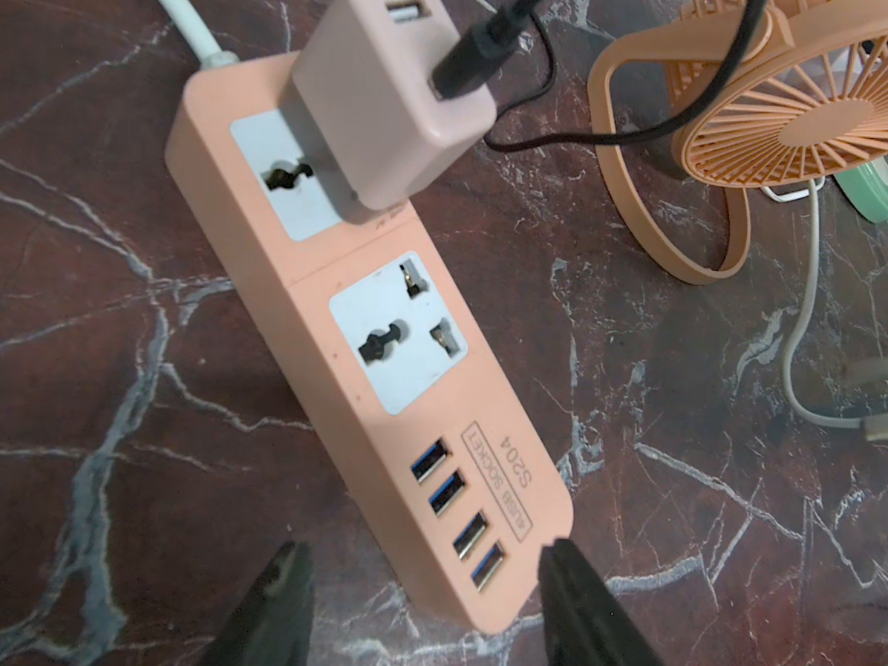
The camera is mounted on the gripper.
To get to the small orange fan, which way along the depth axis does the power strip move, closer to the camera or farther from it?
farther
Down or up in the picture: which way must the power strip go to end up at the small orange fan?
up
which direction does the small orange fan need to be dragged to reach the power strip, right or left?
left
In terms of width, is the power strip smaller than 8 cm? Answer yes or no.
Yes.
